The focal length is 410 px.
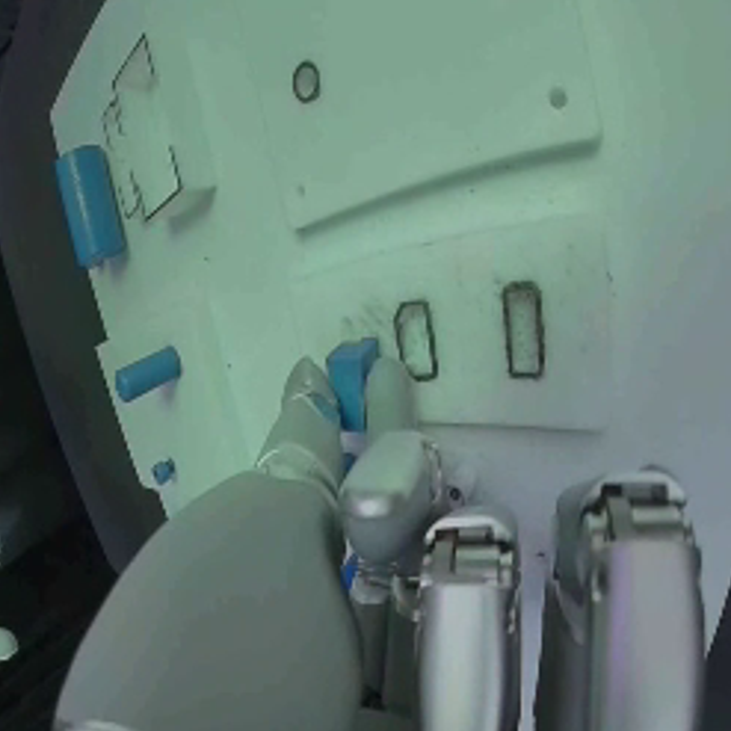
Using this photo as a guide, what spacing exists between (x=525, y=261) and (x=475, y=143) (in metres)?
0.03

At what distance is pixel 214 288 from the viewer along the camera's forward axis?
20.0 centimetres

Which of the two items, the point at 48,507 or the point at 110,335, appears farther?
the point at 48,507

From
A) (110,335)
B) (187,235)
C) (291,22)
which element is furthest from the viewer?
(110,335)

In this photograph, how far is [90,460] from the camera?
1.321 feet

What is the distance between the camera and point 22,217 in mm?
346

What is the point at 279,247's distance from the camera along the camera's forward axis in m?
0.17

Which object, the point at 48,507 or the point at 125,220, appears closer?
the point at 125,220

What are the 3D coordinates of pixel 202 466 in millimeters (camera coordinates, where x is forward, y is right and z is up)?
(231, -101, -48)

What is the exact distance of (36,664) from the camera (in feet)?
2.15

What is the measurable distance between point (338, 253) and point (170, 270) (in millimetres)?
119

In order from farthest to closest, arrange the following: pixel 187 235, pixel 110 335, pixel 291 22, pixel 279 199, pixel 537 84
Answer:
pixel 110 335
pixel 187 235
pixel 279 199
pixel 291 22
pixel 537 84

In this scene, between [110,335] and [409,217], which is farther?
[110,335]

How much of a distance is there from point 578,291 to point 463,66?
0.06 metres

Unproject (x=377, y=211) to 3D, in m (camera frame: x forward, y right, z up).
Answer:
(0.145, 0.005, 0.045)

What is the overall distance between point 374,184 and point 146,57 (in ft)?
0.41

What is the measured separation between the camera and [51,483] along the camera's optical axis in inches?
34.88

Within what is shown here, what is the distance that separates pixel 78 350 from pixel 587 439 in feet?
1.36

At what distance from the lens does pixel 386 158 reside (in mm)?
131

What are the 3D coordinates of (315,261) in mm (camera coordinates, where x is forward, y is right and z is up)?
(163, -20, 34)

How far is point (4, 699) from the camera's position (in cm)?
54.9

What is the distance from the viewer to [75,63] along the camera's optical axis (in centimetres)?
21.9

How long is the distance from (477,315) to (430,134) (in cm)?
4.8
